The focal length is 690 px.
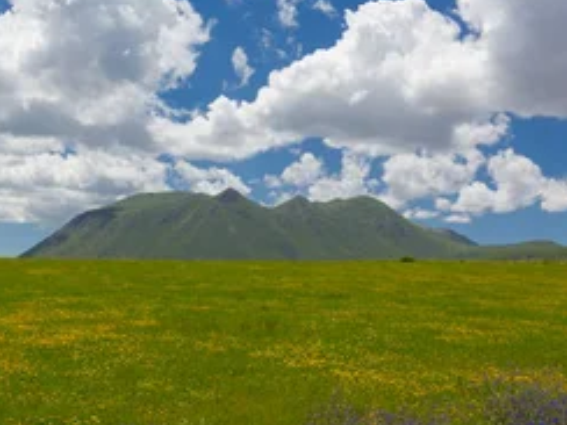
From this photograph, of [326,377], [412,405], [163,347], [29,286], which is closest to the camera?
[412,405]

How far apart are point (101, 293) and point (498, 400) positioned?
125 ft

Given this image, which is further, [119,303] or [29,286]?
[29,286]

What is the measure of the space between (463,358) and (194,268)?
49614 millimetres

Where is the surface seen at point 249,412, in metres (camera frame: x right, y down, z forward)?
(-0.96, 5.54, 18.85)

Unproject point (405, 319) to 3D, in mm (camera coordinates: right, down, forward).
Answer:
(6697, 6025, 38494)

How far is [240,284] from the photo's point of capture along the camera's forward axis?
57731 millimetres

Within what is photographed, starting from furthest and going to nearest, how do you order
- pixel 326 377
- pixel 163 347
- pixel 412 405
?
pixel 163 347 > pixel 326 377 > pixel 412 405

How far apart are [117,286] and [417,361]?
3331 cm

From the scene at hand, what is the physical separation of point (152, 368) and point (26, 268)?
48.4 m

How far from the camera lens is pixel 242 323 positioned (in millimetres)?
35559

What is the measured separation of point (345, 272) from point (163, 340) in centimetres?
4478

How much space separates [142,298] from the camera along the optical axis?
46.3 metres

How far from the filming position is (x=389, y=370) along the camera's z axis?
2488cm

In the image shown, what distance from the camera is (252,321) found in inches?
1427

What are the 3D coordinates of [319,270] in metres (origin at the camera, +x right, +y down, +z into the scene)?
(3.79, 6.52, 75.40)

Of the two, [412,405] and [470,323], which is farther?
[470,323]

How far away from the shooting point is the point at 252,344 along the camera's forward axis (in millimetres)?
29617

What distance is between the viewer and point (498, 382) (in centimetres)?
2191

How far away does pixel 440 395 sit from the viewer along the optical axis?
2095cm

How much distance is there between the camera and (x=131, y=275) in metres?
64.1

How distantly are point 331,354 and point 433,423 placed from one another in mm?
14708

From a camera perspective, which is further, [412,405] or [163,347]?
[163,347]
